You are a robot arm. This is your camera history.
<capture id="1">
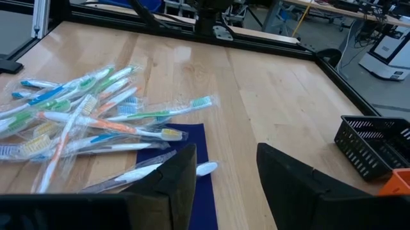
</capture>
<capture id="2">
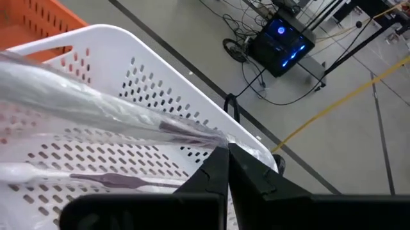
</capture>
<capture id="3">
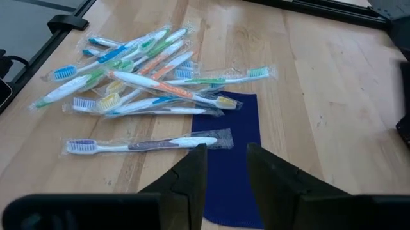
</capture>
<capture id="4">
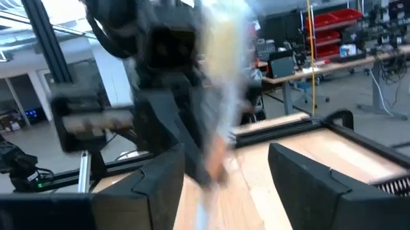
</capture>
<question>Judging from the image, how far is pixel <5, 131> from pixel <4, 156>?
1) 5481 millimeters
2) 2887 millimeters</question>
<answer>1</answer>
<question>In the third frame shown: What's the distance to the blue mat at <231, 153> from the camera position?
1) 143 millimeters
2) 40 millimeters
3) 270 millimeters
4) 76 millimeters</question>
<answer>3</answer>
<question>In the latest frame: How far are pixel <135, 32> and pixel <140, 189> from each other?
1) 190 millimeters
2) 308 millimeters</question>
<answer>1</answer>
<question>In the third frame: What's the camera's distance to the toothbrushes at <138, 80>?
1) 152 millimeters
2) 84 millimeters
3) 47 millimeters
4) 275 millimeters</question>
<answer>4</answer>
